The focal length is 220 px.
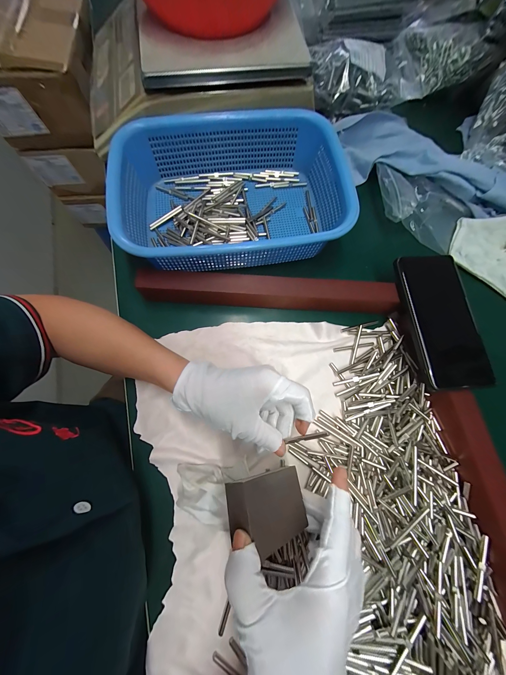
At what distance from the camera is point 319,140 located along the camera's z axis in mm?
305

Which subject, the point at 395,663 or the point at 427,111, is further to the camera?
the point at 427,111

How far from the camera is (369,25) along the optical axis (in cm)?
35.9

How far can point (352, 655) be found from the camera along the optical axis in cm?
19.8

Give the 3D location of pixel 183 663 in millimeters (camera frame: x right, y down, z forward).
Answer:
(-63, 295, 202)

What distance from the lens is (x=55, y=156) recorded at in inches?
19.04

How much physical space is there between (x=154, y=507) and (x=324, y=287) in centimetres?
30.9

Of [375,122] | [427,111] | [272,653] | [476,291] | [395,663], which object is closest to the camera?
[272,653]

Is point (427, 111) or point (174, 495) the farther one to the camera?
point (427, 111)

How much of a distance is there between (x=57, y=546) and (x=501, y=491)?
36.7cm

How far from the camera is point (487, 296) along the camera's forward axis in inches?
12.42

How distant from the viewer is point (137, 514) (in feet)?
0.63

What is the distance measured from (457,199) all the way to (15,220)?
3.365ft

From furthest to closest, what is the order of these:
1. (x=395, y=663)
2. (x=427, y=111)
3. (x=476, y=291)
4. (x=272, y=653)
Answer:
(x=427, y=111)
(x=476, y=291)
(x=395, y=663)
(x=272, y=653)

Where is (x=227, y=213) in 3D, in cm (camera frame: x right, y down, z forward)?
(-3.7, -18.1, 32.6)

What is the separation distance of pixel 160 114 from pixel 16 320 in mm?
296

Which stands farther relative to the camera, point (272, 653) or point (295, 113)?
point (295, 113)

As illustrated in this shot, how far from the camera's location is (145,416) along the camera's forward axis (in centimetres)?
25.7

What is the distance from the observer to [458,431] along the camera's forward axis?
246 mm

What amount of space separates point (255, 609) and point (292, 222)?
15.67 inches

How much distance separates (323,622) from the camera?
133 millimetres

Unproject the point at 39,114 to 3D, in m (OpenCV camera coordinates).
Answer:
(-0.392, -0.409, 0.409)

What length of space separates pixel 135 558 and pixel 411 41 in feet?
2.71
